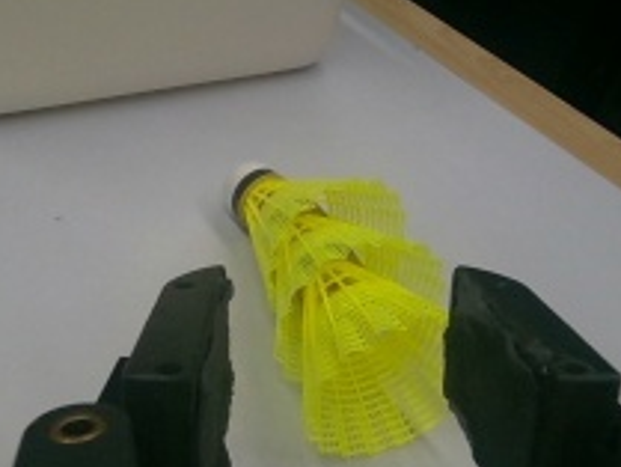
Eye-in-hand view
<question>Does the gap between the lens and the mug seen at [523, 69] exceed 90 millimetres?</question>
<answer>The camera can't see the mug from here.</answer>
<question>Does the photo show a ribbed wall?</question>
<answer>Nope.</answer>
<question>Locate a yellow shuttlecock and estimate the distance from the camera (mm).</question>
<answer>[346, 310], 205 millimetres</answer>
